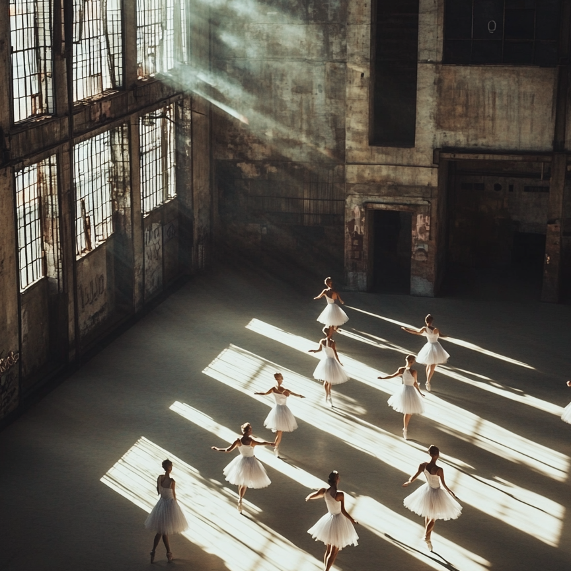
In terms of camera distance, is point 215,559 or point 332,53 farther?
point 332,53

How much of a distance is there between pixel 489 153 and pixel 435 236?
2519 mm

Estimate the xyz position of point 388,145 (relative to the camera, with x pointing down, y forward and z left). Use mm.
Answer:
(-3621, 27807, -2667)

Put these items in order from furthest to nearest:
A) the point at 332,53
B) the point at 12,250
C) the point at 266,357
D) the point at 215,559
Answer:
1. the point at 332,53
2. the point at 266,357
3. the point at 12,250
4. the point at 215,559

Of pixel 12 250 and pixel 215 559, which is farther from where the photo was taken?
pixel 12 250

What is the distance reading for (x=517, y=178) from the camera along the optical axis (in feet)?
99.7

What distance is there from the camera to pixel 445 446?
19282 mm

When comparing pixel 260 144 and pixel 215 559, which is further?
pixel 260 144

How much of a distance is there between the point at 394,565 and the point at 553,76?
1543 cm

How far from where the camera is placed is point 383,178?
28.0 metres

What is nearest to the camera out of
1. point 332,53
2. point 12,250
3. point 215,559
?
point 215,559

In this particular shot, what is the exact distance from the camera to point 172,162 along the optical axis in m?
28.8

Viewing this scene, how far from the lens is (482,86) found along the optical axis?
88.4ft

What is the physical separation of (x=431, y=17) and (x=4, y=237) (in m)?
12.9

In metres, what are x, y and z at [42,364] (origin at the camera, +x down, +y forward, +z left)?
(1.62, 21.97, 4.99)

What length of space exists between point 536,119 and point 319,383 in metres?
9.44

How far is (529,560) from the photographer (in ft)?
50.3

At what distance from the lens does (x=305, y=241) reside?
30583 mm

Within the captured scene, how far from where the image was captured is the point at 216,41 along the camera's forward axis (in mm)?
29461

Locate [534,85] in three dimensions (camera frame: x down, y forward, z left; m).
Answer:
(-4.93, 26.64, -6.13)

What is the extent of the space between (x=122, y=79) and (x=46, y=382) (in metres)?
7.45

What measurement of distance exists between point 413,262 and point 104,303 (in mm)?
8302

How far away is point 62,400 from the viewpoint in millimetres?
20920
